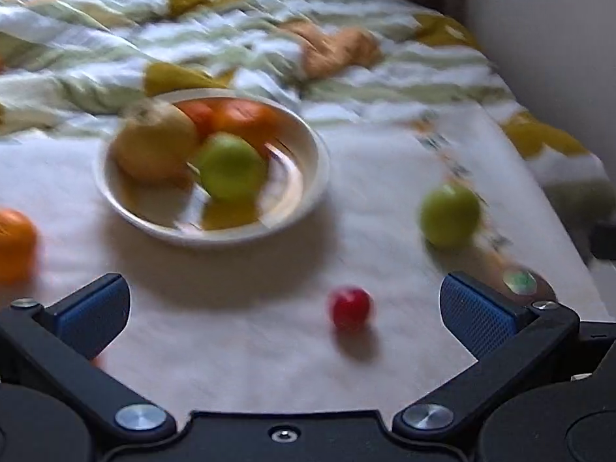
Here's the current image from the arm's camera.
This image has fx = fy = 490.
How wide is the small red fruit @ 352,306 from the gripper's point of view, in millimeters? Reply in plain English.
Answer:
A grasp on the small red fruit @ 352,306 requires a jaw opening of about 28 millimeters.
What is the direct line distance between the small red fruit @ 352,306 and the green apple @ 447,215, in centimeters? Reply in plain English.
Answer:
The distance separating the small red fruit @ 352,306 and the green apple @ 447,215 is roughly 11.5 centimeters.
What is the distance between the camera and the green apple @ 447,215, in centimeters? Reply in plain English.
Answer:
From the lens, the green apple @ 447,215 is about 37.0 centimeters away.
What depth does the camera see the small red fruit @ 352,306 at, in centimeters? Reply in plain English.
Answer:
The range from the camera to the small red fruit @ 352,306 is 31.4 centimeters.
